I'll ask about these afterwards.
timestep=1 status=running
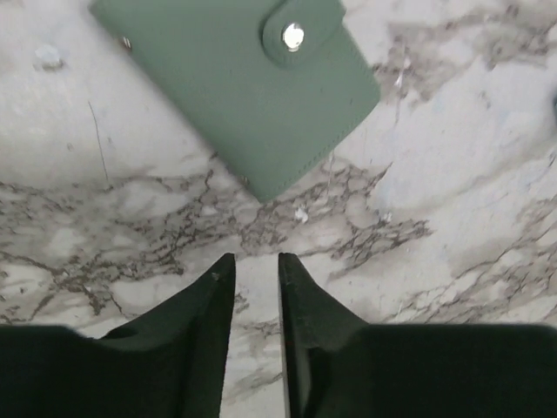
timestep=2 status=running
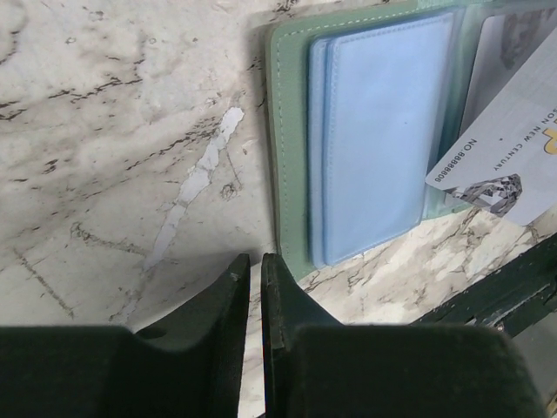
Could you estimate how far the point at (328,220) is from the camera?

The point at (328,220) sits about 15.4 centimeters away.

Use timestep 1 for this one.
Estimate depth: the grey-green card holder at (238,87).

Depth: 15.7 centimeters.

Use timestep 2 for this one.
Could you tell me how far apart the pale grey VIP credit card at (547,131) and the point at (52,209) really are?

It comes to 17.6 centimeters.

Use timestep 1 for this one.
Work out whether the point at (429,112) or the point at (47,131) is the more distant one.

The point at (429,112) is further.

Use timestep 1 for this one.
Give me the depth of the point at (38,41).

Its depth is about 13.9 centimeters.

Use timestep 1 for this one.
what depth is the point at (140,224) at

Maybe 17.2 centimeters.

